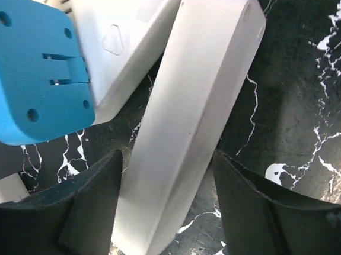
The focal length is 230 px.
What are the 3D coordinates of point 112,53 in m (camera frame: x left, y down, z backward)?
(0.032, -0.041, -0.128)

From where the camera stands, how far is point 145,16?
4.68 inches

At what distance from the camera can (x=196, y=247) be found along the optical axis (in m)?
0.185

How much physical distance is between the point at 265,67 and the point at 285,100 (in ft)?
0.080

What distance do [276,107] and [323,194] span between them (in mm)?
66

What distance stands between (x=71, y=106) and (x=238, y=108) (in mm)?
103

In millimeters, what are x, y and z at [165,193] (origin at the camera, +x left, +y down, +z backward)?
(3, 35, -123)

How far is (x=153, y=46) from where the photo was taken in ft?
0.439

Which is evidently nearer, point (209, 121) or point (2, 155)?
point (209, 121)

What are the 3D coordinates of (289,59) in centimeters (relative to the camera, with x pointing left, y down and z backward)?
(-7.4, -4.2, -14.2)

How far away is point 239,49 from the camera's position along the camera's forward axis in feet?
0.363

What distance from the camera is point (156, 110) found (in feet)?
0.390

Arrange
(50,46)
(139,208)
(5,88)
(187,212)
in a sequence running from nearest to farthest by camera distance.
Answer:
(5,88)
(50,46)
(139,208)
(187,212)

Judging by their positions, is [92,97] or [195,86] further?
[92,97]

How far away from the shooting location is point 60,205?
67 mm

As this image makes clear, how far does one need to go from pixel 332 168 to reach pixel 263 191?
97 mm

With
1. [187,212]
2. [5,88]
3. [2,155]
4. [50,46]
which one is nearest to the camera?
[5,88]

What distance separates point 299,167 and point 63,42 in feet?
0.529

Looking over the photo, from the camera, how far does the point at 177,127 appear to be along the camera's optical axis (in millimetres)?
115

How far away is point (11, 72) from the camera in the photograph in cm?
9.2

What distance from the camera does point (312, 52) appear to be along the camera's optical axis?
13.8 centimetres
